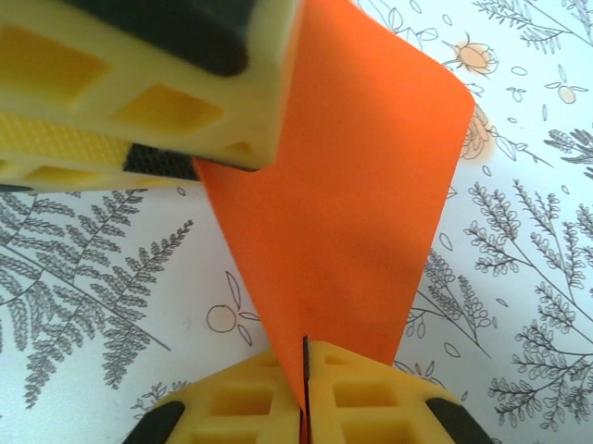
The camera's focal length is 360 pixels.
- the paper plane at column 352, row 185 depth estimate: 12.2 centimetres
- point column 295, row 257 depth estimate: 11.1 centimetres
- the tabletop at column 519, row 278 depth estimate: 13.2 centimetres
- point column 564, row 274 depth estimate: 13.8 centimetres
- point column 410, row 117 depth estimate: 13.6 centimetres
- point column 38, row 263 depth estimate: 9.8 centimetres
